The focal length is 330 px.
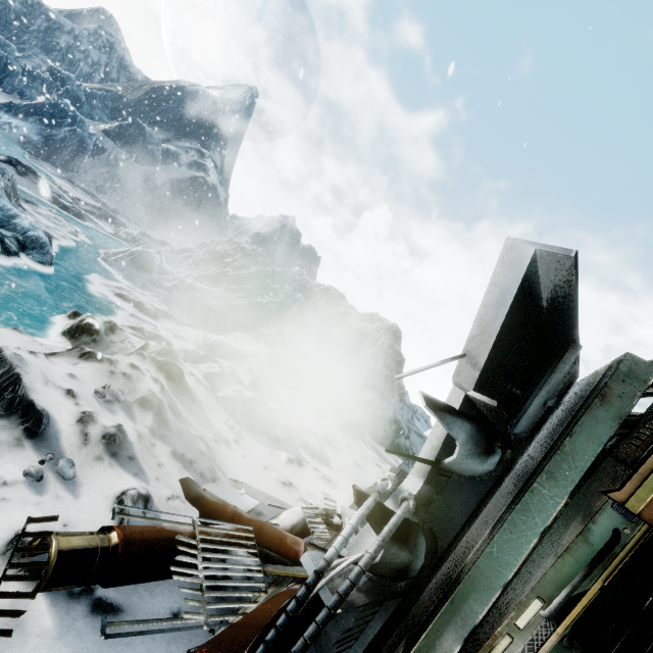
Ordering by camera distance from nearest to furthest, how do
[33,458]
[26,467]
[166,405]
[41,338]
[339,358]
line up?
[26,467] → [33,458] → [166,405] → [41,338] → [339,358]

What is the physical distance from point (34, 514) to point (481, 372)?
2852mm

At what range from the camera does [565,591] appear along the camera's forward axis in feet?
4.68

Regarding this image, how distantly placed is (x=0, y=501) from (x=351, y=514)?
11.7ft

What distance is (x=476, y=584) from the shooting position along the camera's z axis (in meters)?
1.62

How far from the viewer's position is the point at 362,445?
10219 mm

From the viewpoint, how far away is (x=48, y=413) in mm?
2662

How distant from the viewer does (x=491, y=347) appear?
163cm

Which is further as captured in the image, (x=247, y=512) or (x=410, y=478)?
(x=247, y=512)

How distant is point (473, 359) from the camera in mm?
1706

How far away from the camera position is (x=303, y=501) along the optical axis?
4.61 m

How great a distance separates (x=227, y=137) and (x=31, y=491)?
224ft

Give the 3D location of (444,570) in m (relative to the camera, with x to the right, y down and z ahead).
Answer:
(0.81, 1.68, 2.24)

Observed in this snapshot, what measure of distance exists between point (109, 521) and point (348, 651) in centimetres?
185

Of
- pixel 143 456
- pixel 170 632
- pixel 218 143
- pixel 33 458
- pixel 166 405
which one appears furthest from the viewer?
pixel 218 143

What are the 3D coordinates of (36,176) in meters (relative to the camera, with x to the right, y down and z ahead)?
(-14.42, -7.48, 16.22)

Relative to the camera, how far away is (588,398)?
1.78m

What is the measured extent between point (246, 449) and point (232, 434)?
350mm

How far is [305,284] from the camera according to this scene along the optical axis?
741 inches

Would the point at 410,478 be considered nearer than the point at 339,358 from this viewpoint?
Yes

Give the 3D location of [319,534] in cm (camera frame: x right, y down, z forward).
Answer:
(-8, 237, 372)

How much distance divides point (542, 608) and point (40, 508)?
2919mm

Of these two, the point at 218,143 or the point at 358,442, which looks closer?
the point at 358,442
